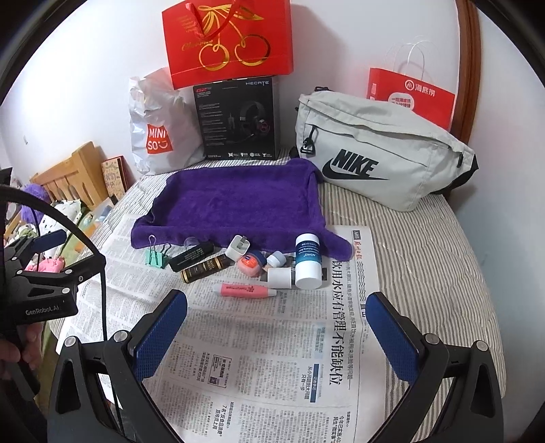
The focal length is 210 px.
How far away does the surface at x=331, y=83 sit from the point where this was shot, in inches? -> 18
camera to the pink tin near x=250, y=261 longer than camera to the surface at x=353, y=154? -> nope
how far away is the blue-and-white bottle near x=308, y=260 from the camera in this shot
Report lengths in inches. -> 11
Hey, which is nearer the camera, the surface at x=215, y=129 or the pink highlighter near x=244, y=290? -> pink highlighter near x=244, y=290
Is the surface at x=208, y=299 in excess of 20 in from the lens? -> nope
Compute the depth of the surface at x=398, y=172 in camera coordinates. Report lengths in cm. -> 34
